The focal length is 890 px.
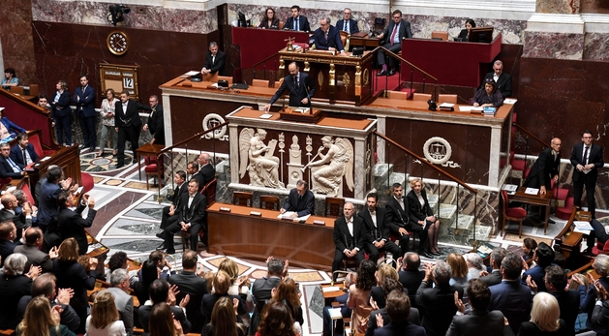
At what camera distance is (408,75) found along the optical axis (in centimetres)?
1498

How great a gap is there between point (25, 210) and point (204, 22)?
21.4ft

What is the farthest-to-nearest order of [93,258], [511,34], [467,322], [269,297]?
[511,34], [93,258], [269,297], [467,322]

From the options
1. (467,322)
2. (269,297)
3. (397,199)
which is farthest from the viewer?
(397,199)

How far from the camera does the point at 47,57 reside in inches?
694

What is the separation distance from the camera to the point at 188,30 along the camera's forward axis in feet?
54.3

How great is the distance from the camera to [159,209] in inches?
550

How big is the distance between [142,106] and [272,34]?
2697 millimetres

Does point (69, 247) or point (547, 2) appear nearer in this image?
point (69, 247)

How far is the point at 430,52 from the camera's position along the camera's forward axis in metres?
14.7

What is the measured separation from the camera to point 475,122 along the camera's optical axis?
42.3 feet

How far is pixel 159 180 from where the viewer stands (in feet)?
47.3

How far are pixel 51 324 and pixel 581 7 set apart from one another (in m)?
9.98

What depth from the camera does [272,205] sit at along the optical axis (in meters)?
12.9

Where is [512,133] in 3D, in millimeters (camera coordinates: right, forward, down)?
(3311, 14076, -554)

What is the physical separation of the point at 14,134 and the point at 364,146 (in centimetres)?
602

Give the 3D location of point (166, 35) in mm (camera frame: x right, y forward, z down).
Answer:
(-2598, 16611, -2489)

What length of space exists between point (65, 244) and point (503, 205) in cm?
688

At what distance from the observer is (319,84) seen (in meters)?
13.7

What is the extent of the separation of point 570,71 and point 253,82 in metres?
5.08

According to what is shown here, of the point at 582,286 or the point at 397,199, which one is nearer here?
the point at 582,286

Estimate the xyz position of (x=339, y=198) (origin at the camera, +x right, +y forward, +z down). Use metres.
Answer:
(0.49, 12.45, 0.42)

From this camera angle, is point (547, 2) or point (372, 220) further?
point (547, 2)
